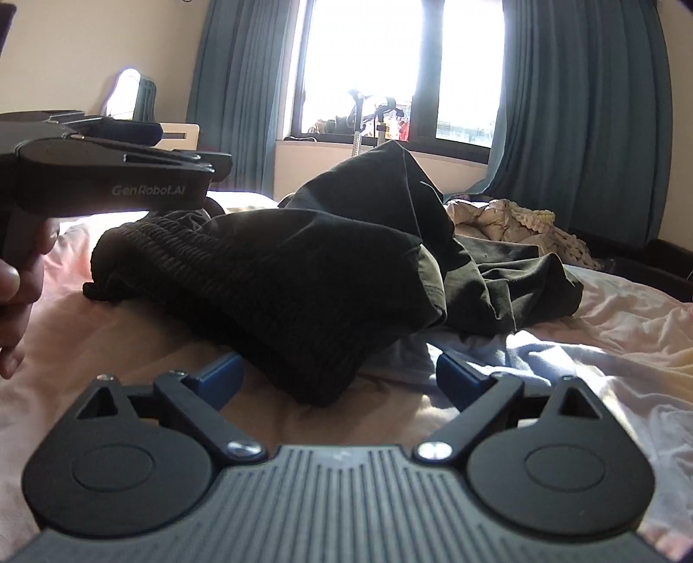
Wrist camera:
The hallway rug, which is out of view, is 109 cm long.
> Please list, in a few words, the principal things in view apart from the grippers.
Black trousers, bed, blue curtains, window, crumpled beige fabric
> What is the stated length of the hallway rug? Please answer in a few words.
109 cm
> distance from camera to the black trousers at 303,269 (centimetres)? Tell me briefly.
From where the picture was taken, the black trousers at 303,269 is about 20.0 cm away.
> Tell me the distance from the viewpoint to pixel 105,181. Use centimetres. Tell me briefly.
From where the picture was taken, pixel 105,181 is about 9.1 cm away.
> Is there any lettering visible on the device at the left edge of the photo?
Yes, there is.
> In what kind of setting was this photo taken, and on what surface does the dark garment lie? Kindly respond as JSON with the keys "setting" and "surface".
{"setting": "bedroom", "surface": "bed"}
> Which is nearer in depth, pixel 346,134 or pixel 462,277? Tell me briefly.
Of pixel 346,134 and pixel 462,277, the camera is closer to pixel 462,277.
